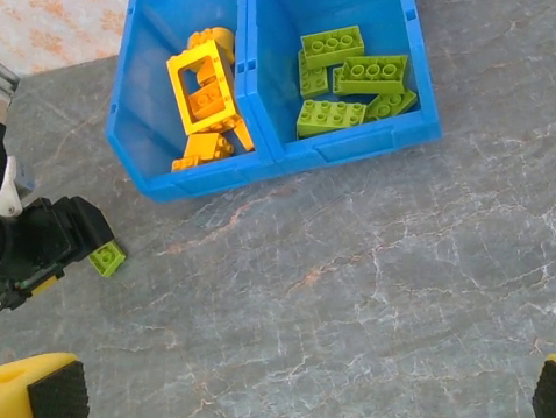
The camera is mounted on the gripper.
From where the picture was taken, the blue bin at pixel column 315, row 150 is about 41 centimetres away.
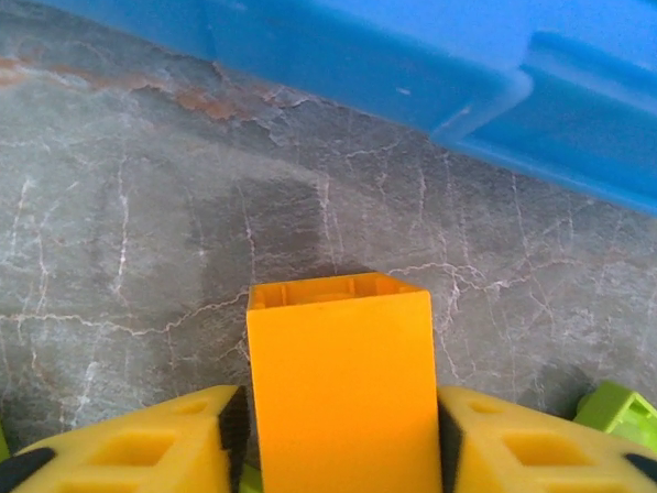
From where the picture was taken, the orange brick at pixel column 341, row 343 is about 7 centimetres away.
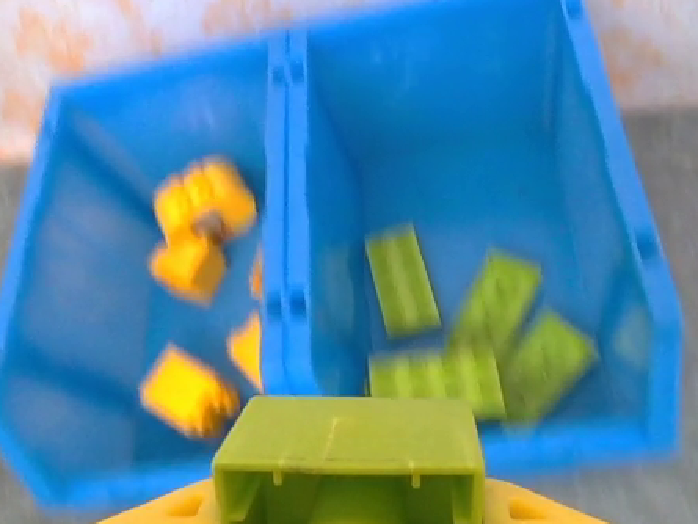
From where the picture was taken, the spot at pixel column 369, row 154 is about 42 centimetres away.
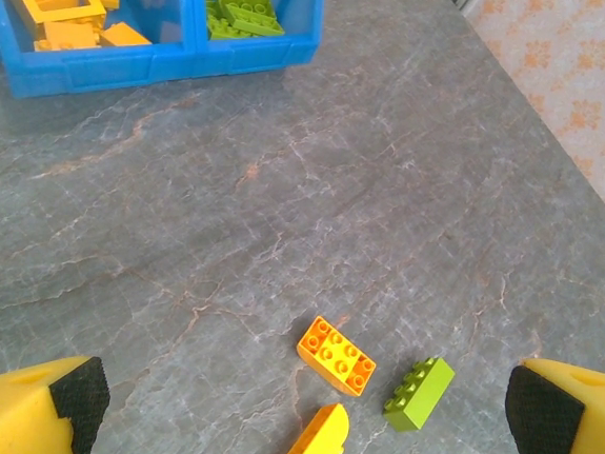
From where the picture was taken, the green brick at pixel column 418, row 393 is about 33 centimetres away.
